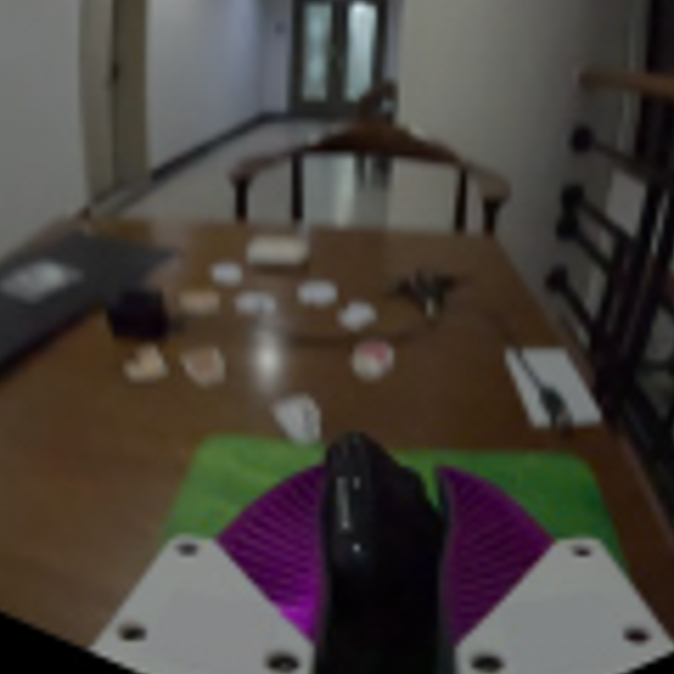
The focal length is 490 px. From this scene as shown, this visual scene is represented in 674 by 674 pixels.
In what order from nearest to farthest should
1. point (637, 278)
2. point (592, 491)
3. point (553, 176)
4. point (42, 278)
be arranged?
point (592, 491), point (42, 278), point (637, 278), point (553, 176)

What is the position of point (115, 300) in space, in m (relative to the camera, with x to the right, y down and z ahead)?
(-0.208, -0.029, 0.426)

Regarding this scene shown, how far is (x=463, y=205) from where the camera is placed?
1.28m

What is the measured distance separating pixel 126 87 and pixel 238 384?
11.895ft

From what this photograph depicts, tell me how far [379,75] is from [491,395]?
262.17 inches

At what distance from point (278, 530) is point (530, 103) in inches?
58.34

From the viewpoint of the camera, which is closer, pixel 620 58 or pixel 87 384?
pixel 87 384

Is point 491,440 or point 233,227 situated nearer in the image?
point 491,440

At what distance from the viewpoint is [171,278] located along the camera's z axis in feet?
1.77

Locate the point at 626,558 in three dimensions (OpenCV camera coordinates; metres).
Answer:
(0.163, 0.136, 0.229)

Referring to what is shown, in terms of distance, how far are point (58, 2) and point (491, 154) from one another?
8.008 ft

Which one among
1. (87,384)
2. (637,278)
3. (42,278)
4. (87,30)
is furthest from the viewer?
(87,30)

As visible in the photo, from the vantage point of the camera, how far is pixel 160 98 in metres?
3.48

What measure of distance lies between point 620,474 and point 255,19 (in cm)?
663.9

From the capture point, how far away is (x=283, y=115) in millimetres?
6414

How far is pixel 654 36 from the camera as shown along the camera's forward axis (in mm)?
3556

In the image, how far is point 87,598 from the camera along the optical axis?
0.21 metres

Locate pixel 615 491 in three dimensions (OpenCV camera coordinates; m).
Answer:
(0.179, 0.107, 0.276)

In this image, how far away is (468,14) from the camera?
1.22 m

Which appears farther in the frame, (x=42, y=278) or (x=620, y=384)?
(x=620, y=384)

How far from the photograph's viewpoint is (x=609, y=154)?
1.20 m

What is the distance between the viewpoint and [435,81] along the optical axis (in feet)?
4.70

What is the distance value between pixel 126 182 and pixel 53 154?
1196 mm
